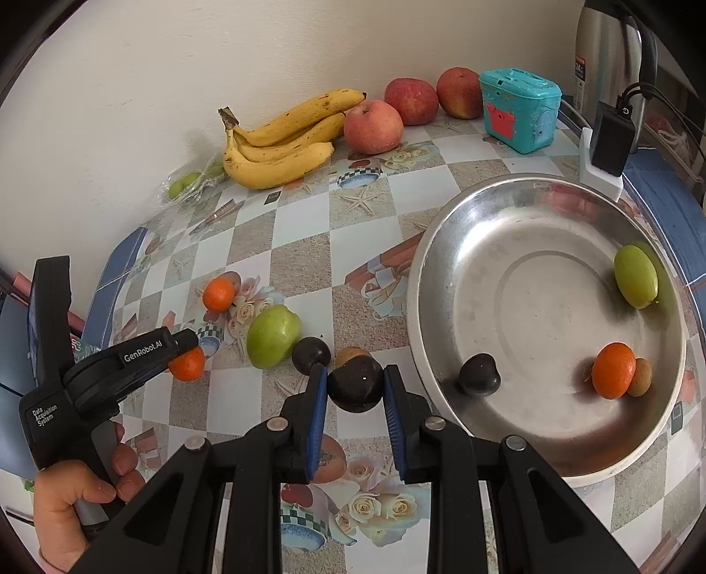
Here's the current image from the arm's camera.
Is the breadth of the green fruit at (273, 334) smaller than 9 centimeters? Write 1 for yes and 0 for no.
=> 1
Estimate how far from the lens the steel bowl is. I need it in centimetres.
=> Around 18.4 centimeters.
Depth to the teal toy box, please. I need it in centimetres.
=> Around 17.4 centimeters.
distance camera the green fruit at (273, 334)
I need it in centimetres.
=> Around 19.2 centimeters.
